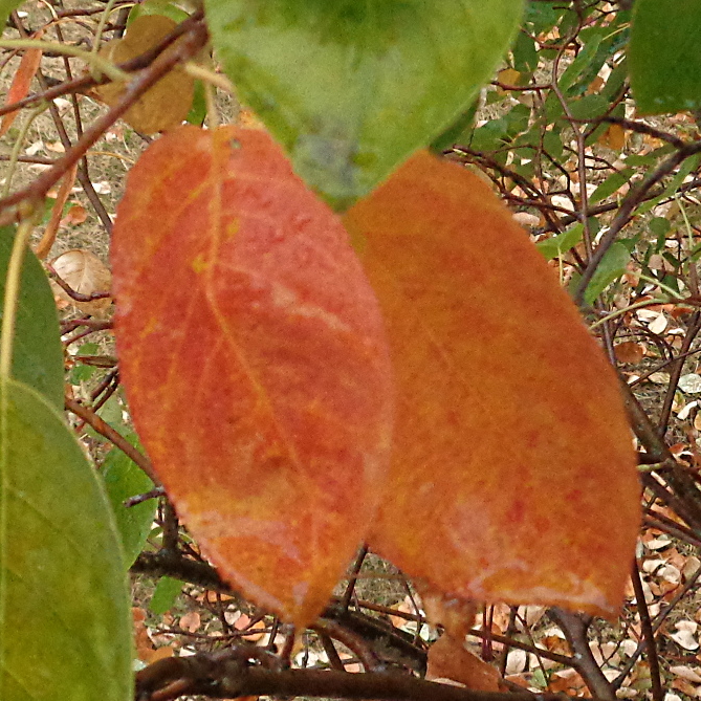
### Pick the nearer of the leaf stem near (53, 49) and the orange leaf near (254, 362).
The orange leaf is closest.

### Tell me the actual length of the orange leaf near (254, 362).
75 mm end to end.

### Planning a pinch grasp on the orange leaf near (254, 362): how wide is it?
It's about 39 mm across.

